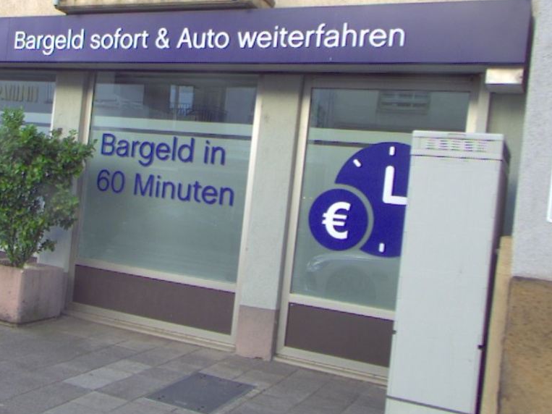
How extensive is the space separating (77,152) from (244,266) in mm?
1832

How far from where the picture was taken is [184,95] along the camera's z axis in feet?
28.3

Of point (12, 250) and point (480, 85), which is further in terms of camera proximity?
point (12, 250)

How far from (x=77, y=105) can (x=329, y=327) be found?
10.7 ft

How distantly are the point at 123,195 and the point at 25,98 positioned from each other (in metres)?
4.23

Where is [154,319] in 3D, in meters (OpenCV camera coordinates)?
(-1.16, 1.04, 6.71)

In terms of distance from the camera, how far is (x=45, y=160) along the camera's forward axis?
640 cm

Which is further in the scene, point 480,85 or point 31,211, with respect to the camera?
point 31,211

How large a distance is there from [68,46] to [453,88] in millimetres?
3424

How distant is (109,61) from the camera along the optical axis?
6404mm

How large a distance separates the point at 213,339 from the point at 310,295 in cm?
96

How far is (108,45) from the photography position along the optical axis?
253 inches

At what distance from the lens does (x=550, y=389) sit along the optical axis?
4.28 metres

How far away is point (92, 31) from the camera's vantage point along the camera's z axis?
6.47 meters

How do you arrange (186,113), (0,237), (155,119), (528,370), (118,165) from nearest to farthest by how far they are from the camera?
1. (528,370)
2. (0,237)
3. (118,165)
4. (155,119)
5. (186,113)

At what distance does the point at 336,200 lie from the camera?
20.7ft

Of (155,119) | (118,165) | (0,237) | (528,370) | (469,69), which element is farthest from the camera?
(155,119)

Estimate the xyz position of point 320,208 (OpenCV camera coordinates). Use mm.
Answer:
(355, 15, 6325)

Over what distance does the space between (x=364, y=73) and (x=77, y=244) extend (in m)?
3.24

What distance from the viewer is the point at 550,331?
4.30 meters

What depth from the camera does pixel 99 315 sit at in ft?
22.8

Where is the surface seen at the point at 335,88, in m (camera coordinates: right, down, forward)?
(0.48, -0.97, 6.30)

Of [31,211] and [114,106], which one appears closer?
[31,211]
